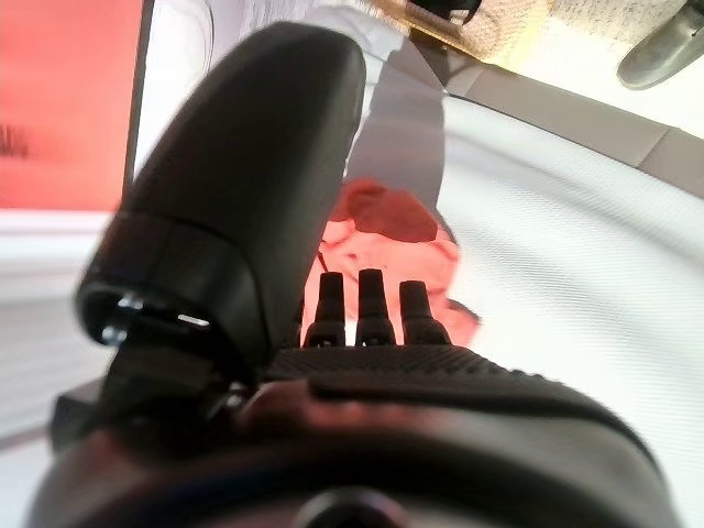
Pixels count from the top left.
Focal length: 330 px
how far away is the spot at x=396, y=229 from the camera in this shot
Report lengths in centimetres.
30.6 centimetres.
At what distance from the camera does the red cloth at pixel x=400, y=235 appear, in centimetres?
Around 30.2 centimetres.
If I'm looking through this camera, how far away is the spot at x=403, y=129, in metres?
0.377 metres from the camera.
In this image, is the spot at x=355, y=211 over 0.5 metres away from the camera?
nope
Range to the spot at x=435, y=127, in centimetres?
Roughly 37.1 centimetres from the viewpoint.
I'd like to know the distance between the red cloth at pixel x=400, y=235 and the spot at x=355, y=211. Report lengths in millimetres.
approx 53 millimetres
